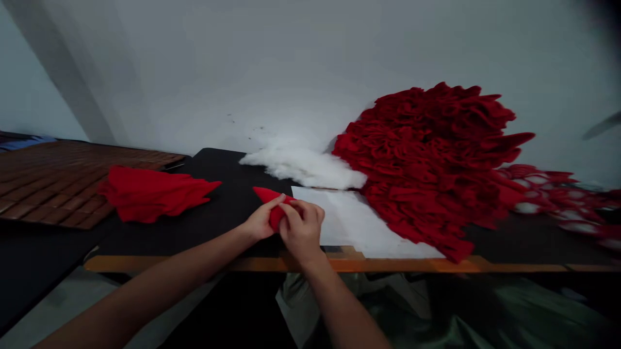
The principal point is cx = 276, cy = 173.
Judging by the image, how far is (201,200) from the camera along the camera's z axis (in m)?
0.383

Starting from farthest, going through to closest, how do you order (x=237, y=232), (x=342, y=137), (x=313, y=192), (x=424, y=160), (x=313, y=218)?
(x=342, y=137)
(x=313, y=192)
(x=424, y=160)
(x=237, y=232)
(x=313, y=218)

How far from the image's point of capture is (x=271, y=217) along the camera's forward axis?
0.972 ft

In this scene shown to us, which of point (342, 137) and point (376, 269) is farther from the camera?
point (342, 137)

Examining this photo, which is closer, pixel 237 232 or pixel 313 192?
pixel 237 232

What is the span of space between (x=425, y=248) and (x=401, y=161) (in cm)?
32.3

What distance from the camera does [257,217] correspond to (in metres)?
0.292

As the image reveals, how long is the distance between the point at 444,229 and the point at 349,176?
30.6 cm

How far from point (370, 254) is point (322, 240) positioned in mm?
116

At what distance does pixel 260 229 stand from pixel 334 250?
20.2 centimetres

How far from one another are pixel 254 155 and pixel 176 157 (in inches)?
11.16

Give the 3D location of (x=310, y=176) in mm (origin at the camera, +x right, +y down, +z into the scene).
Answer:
(121, 14, 547)

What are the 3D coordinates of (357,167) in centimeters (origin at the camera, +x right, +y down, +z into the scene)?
(29.0, -2.9, 55.5)

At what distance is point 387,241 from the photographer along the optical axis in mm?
406

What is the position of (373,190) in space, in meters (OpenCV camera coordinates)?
(0.323, 0.077, 0.511)

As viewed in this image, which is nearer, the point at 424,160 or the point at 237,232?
the point at 237,232

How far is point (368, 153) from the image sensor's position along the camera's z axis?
51.8 cm

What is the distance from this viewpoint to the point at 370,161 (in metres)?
0.510

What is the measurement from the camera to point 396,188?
0.458 m

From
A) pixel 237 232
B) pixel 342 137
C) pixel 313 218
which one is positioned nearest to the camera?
pixel 313 218

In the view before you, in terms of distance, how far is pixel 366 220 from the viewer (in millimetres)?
465

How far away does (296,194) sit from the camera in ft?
1.701

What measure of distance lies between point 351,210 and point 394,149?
277mm
